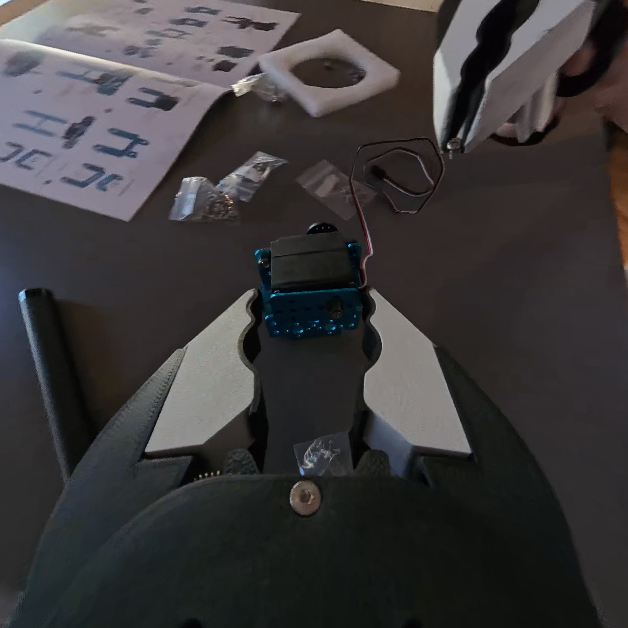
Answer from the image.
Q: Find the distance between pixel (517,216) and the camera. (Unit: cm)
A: 22.7 centimetres
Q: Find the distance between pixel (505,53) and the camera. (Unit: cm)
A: 11.6 centimetres
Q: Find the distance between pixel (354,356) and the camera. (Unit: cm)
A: 17.5 centimetres
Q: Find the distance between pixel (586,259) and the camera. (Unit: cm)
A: 21.0 centimetres
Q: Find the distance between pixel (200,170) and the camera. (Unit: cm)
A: 24.6 centimetres
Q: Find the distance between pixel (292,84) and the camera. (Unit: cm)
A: 28.5 centimetres
